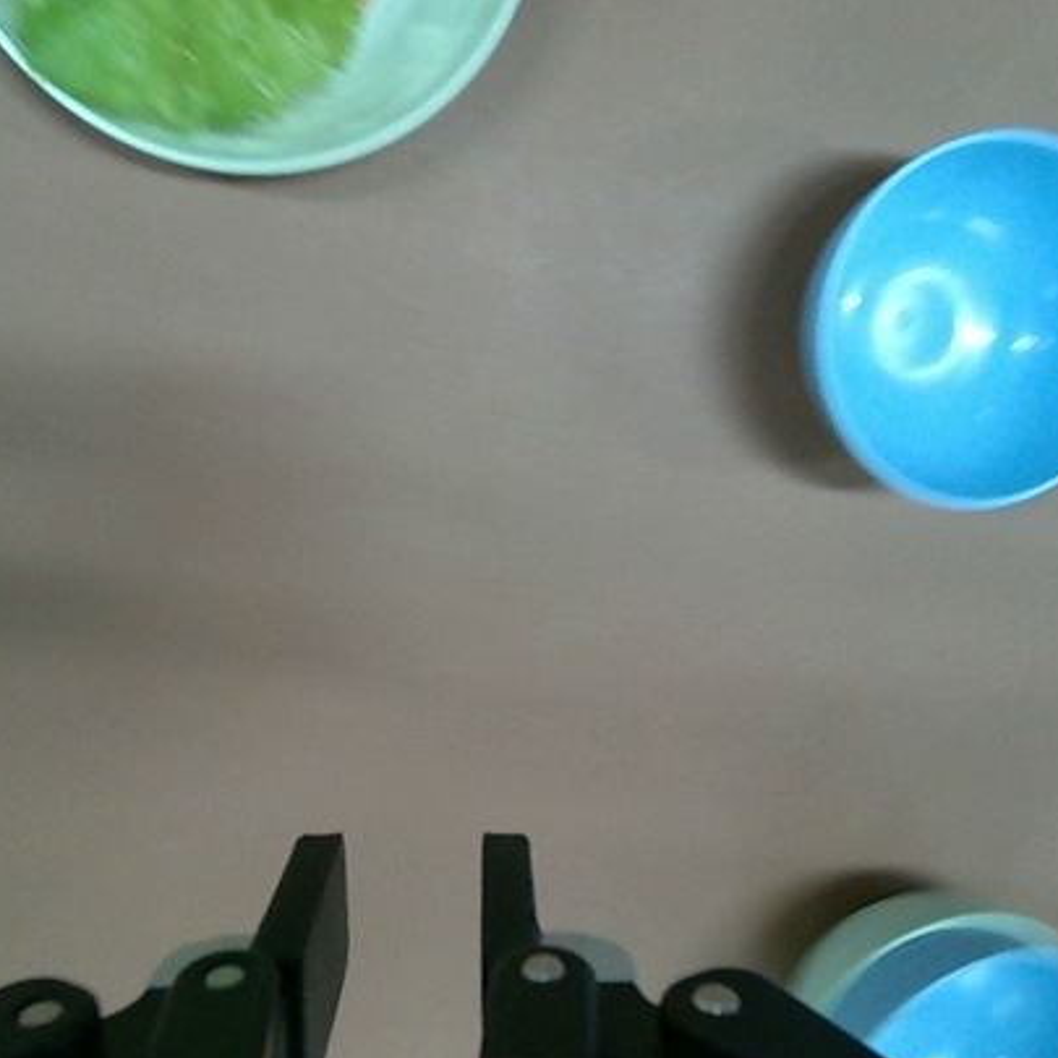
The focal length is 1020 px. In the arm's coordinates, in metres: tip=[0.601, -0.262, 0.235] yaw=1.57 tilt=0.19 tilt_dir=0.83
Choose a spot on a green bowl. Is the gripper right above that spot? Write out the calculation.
Green bowl: pixel (445, 9)
Where the gripper would land: (364, 539)
Offset right in the image: about 0.036 m
Offset up in the image: about 0.192 m
Image right, in the arm's axes = (cos(yaw), sin(yaw)) = (cos(1.57), sin(1.57)) = (0.001, 1.000)
Image up, in the arm's axes = (-sin(yaw), cos(yaw)) = (-1.000, 0.001)
Move = offset right * image right + offset up * image up = 0.036 * (0.001, 1.000) + 0.192 * (-1.000, 0.001) = (-0.192, 0.036) m
Goal = tip + move = (0.601, -0.262) + (-0.192, 0.036) = (0.409, -0.226) m
Length of the move = sqrt((-0.192)^2 + 0.036^2) = 0.195 m
Lined up (within 0.02 m)? 0.195 >= 0.02, so no
